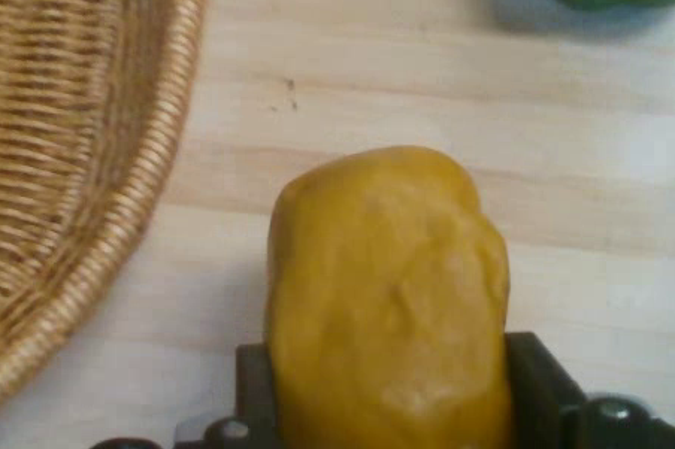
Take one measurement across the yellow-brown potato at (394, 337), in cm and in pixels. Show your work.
Real span ≈ 4.3 cm
Edge pixels: (269, 344), (502, 332)
Span in pixels = sqrt((502 - 269)^2 + (344 - 332)^2) = 233 px
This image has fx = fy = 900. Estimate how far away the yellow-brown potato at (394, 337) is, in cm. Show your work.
Depth = focal length * real span / span in pixels = 900 * 4.3 / 233 = 16.6 cm
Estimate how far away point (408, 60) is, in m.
0.305
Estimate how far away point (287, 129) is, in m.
0.304
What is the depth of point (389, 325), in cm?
16.6
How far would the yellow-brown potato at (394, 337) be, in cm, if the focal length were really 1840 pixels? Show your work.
Depth = focal length * real span / span in pixels = 1840 * 4.3 / 233 = 34.0 cm
